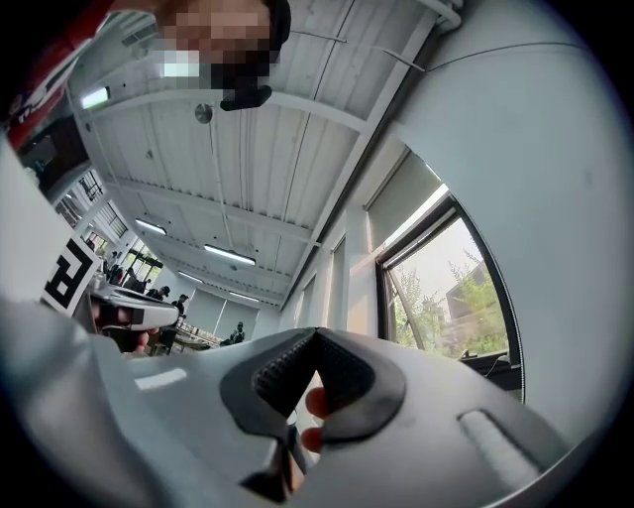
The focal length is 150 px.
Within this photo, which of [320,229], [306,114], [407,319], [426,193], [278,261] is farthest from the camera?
[278,261]

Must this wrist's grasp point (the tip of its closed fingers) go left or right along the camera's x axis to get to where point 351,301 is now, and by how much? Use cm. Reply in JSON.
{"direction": "right", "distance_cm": 22.2}

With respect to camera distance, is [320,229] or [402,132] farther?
[320,229]

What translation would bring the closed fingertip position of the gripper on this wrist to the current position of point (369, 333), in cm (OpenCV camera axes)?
(32.4, 42.9, 70.9)

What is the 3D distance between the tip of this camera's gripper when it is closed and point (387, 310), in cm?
97.3

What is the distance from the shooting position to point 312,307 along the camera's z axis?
1850 millimetres

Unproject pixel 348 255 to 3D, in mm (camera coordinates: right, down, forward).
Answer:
(240, 11, 1116)

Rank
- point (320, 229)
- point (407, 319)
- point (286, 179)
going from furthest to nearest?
point (320, 229), point (286, 179), point (407, 319)

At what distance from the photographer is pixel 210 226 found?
253.3 cm

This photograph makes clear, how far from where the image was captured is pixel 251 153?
57.02 inches

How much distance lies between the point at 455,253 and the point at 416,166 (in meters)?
0.644

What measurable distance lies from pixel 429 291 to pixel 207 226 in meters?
3.444

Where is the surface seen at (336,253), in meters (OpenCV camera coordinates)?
(0.277, -0.007, 2.084)

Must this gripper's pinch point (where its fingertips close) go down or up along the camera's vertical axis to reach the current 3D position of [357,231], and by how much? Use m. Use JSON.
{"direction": "up", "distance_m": 0.249}

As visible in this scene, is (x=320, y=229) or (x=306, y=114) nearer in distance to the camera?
(x=306, y=114)

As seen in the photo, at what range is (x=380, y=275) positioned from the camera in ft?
3.433

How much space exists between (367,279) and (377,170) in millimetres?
942

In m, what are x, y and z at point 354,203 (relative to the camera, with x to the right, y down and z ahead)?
(0.392, -0.523, 1.493)

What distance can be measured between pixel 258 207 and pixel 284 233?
568mm

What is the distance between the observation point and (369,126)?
3.181 ft

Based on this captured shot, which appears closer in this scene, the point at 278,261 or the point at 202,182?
the point at 202,182

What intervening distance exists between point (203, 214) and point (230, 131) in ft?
5.431

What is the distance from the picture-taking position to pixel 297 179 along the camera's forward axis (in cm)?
168.4

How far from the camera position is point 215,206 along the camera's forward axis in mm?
2039

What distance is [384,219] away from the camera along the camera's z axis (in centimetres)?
112.1

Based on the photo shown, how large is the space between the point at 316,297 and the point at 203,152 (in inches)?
93.75

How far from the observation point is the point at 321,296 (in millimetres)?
1808
